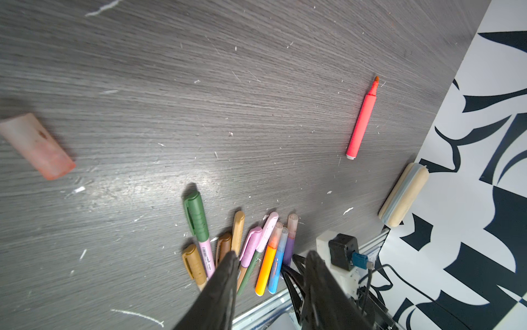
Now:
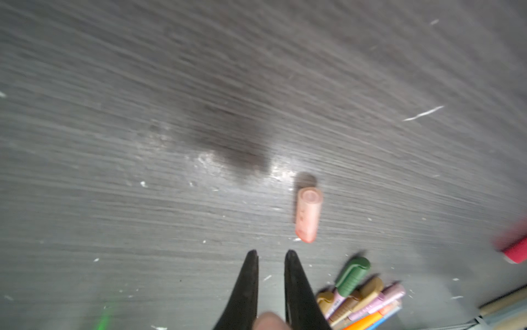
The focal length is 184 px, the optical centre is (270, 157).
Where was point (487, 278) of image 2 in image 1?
[358, 184]
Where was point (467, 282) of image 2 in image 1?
[343, 193]
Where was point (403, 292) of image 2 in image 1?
[275, 217]
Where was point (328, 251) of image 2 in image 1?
[144, 196]
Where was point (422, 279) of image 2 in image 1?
[295, 201]
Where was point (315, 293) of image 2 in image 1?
[180, 253]
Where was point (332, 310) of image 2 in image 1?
[211, 263]
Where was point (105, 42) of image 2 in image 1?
out of view
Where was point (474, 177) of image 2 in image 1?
[244, 80]
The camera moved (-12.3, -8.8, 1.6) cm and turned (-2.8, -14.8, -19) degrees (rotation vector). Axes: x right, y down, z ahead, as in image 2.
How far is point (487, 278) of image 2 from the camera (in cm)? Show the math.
Same point in image 1: (358, 184)
Lens distortion: small, but non-square pixels can throw off triangulation
Depth by eye ≈ 31.8 cm
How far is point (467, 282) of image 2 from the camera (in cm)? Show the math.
Same point in image 1: (343, 193)
Lens distortion: small, but non-square pixels can throw off triangulation
Depth by eye ≈ 31.0 cm
